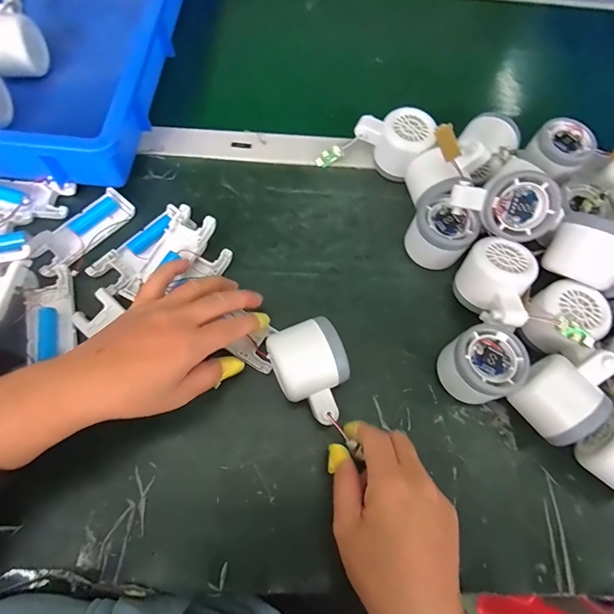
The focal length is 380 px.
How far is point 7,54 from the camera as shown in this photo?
40.1cm

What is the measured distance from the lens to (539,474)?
0.326 meters

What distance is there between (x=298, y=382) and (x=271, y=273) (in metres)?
0.124

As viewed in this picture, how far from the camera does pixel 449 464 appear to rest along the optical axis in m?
0.326

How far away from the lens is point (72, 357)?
260 mm

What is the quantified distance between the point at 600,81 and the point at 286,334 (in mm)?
694

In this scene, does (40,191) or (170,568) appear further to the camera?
(40,191)

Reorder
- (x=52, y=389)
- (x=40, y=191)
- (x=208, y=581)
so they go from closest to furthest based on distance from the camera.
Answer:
(x=52, y=389) → (x=208, y=581) → (x=40, y=191)

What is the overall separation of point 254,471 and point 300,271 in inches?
7.51

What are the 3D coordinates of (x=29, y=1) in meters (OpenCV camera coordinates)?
(-0.352, -0.388, 0.486)

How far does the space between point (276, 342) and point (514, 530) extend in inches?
9.57

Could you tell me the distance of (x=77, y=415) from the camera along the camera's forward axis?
24.8 centimetres

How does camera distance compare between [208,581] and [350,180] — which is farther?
[350,180]

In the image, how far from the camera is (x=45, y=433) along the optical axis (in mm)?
243

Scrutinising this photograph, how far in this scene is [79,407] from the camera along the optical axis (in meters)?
0.246

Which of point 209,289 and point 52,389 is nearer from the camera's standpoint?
point 52,389

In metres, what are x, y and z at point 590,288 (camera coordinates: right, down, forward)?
(0.252, -0.016, 0.340)

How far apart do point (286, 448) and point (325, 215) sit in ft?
0.784

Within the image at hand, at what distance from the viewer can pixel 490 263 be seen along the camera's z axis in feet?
1.120

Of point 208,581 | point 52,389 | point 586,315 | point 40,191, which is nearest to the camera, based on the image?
point 52,389

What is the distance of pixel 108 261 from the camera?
367mm

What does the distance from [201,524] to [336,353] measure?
170mm

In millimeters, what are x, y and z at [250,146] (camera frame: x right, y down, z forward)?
(-65, -185, 440)
